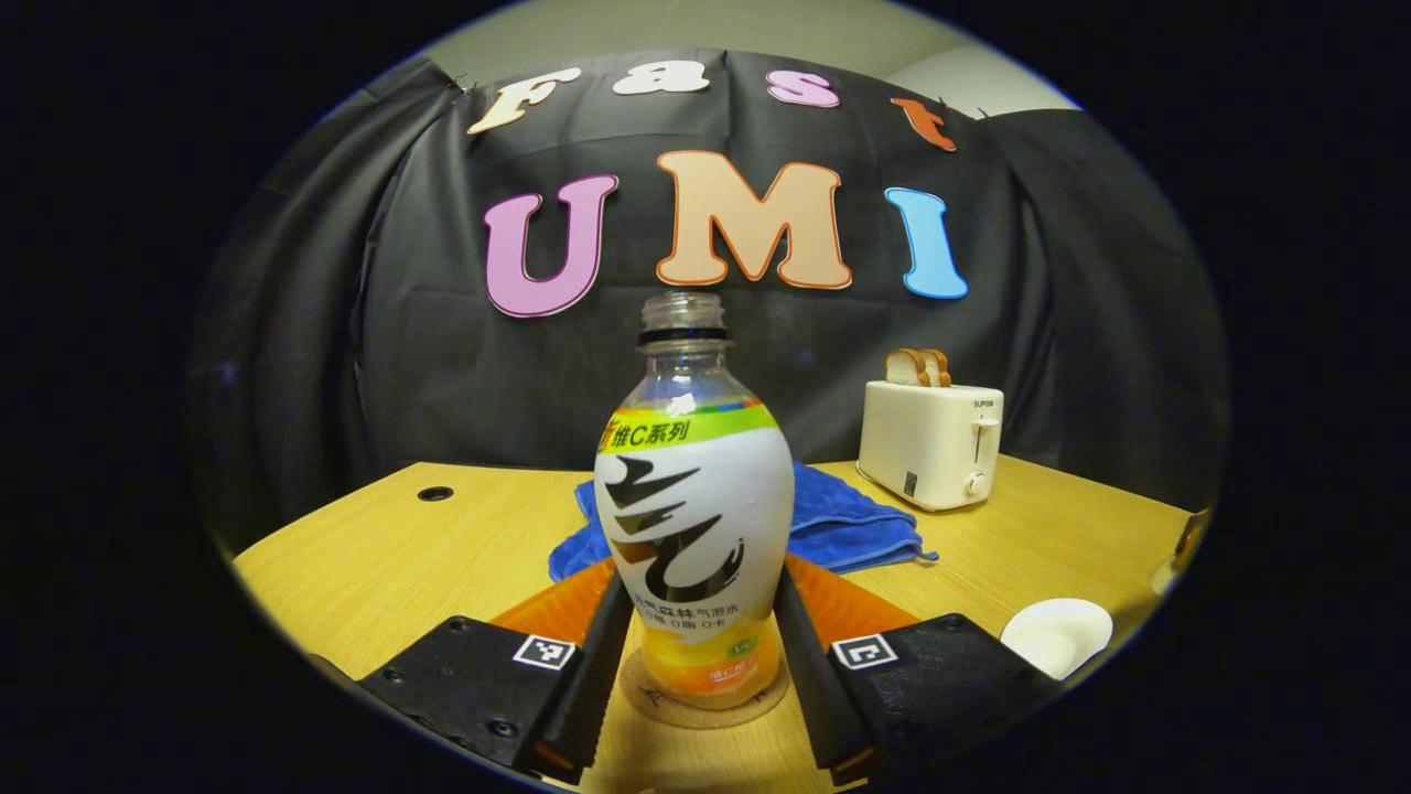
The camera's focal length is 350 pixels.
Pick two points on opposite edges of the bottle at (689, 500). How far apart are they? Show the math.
Actual size ~ 5.5 cm
Edges: (596, 500), (793, 500)
Apparent size = 793 - 596 = 197 px
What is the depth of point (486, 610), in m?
0.17
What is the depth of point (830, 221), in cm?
52.2
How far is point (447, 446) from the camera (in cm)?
53.1
